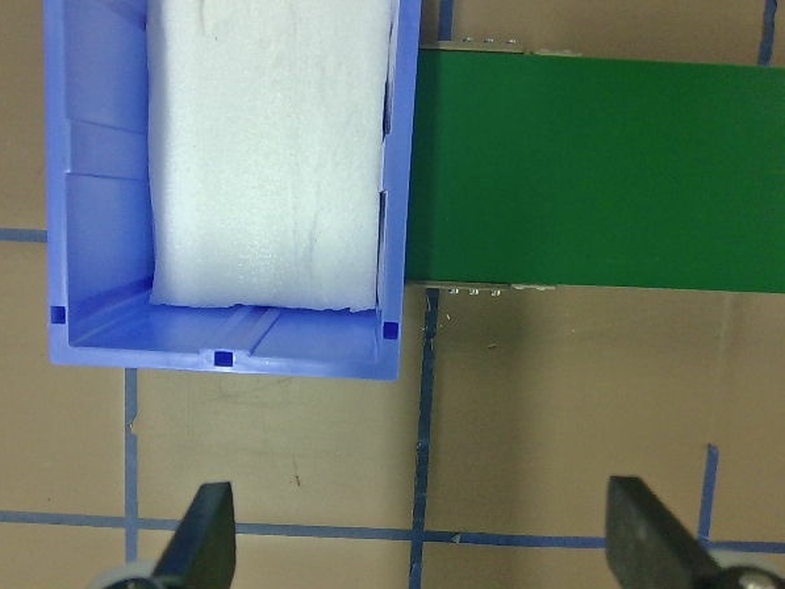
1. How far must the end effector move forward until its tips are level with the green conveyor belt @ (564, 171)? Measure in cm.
25.5
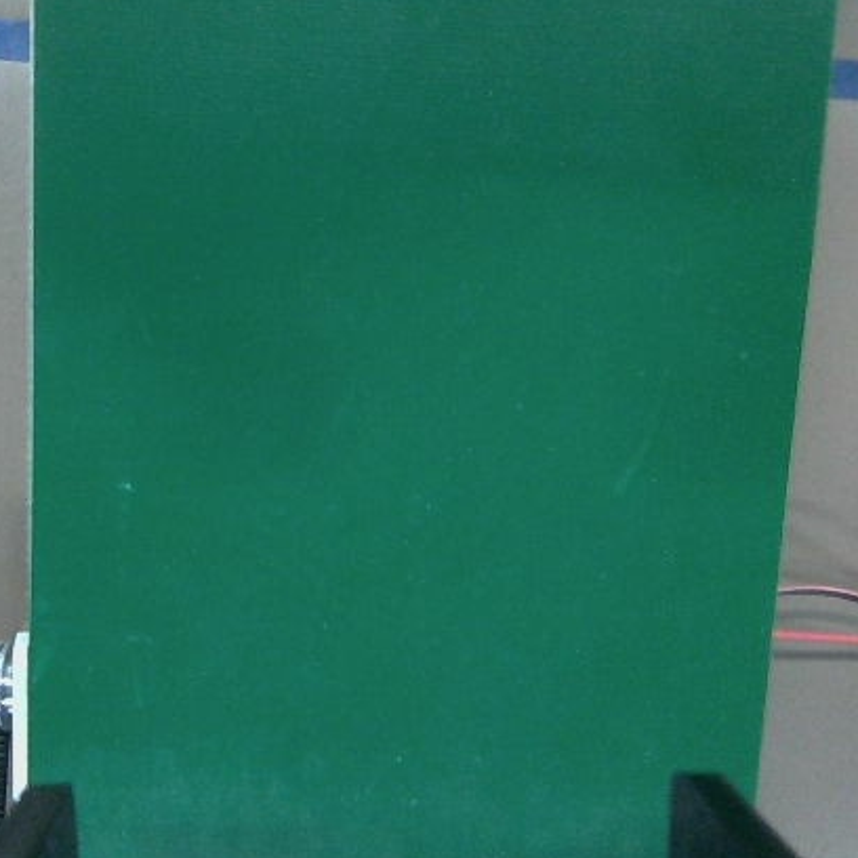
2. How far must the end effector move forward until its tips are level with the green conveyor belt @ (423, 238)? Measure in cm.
3.6
